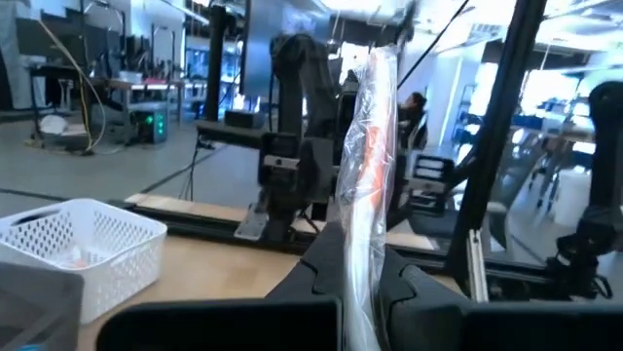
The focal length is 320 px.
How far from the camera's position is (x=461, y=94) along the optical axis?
4.133 meters

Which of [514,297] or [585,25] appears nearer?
[514,297]

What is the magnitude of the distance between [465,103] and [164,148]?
4.113 m

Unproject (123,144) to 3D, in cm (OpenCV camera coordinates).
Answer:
(-253.5, -44.9, 415.6)

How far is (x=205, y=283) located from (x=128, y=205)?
31.2 cm

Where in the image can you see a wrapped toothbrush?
(368, 171)

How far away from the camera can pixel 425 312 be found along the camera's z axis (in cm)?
4.7

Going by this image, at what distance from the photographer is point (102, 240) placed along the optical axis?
0.523 meters

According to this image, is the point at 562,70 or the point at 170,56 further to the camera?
the point at 170,56

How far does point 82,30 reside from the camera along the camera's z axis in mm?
3766

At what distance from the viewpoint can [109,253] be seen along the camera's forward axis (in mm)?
519

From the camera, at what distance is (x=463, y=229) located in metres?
0.594

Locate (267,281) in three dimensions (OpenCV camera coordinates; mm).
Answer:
(-78, 171, 525)

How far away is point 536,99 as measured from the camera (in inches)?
167.21

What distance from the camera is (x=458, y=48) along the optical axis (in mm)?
4015

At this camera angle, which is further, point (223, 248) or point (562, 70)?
point (562, 70)

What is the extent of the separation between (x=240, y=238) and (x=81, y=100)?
14.140 feet

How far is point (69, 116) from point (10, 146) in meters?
0.703
